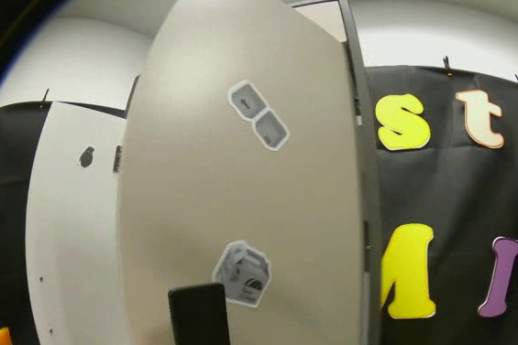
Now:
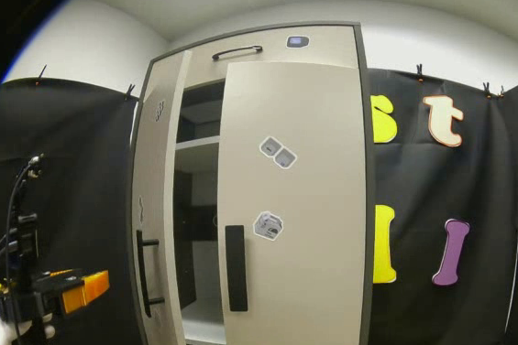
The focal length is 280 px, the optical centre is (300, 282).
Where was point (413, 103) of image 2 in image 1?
[445, 101]
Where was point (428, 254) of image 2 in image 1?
[473, 281]
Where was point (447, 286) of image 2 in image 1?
[494, 318]
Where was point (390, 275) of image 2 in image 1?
[428, 309]
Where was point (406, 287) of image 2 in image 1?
[448, 322]
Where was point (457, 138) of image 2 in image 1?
[499, 138]
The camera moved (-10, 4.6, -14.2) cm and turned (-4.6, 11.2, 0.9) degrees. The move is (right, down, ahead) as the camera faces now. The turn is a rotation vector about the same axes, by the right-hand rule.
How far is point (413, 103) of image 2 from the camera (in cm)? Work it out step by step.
In image 1: (445, 101)
Lens distortion: too large to triangulate
Estimated depth ≈ 89.4 cm
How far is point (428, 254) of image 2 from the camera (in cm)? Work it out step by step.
In image 1: (473, 281)
Lens distortion: too large to triangulate
Estimated depth ≈ 105.4 cm
